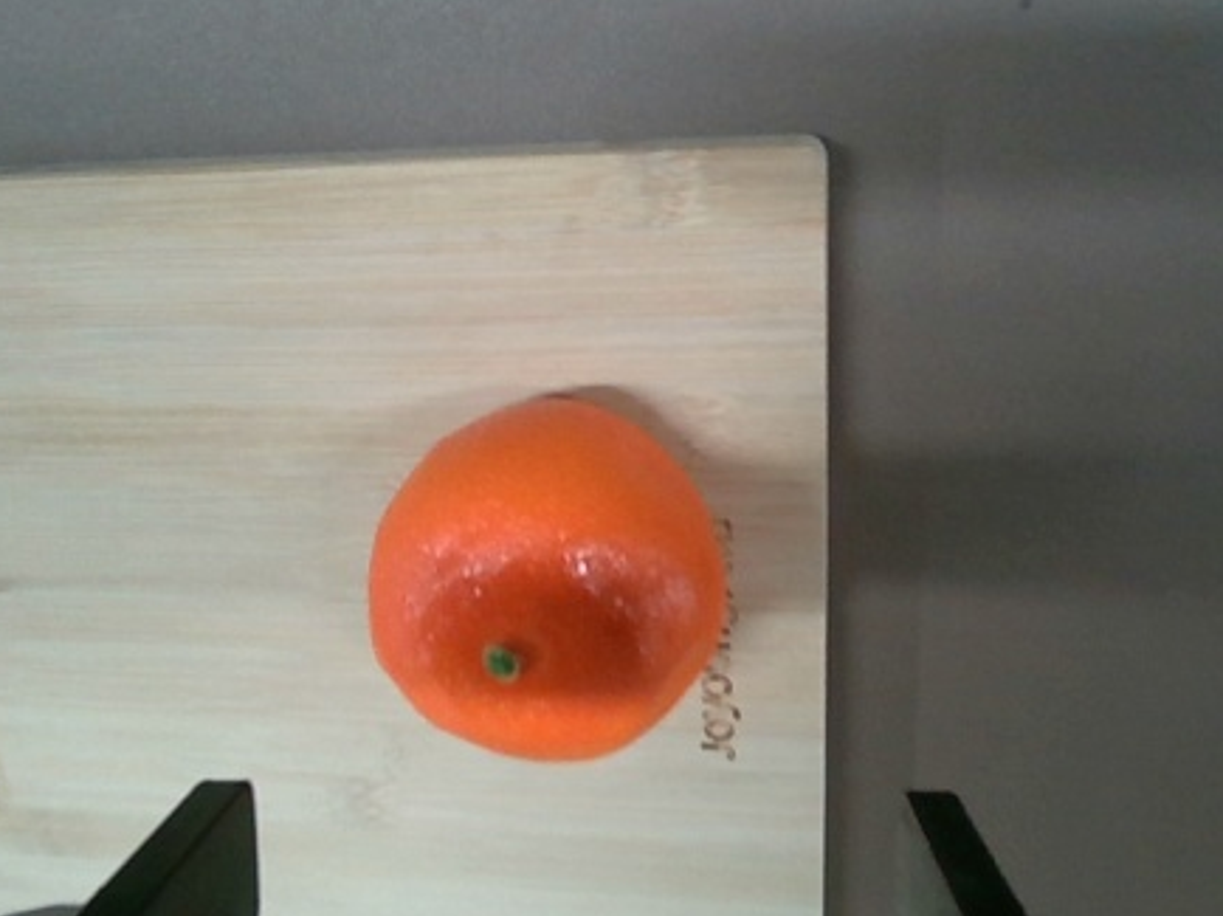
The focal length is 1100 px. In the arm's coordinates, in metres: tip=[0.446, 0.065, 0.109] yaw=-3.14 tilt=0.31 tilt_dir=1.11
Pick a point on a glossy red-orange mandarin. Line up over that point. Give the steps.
Glossy red-orange mandarin: pixel (553, 576)
Where the gripper would land: (632, 664)
Offset right in the image ≈ -0.014 m
Offset up in the image ≈ 0.019 m
Image right, in the arm's axes = (cos(yaw), sin(yaw)) = (cos(-3.14), sin(-3.14)) = (-1.000, -0.002)
Image up, in the arm's axes = (-sin(yaw), cos(yaw)) = (0.002, -1.000)
Move = offset right * image right + offset up * image up = -0.014 * (-1.000, -0.002) + 0.019 * (0.002, -1.000) = (0.014, -0.019) m
Goal = tip + move = (0.446, 0.065) + (0.014, -0.019) = (0.460, 0.046) m
Distance to move = sqrt(0.014^2 + (-0.019)^2) = 0.024 m
Lined up already (within 0.02 m)? 0.024 >= 0.02, so no
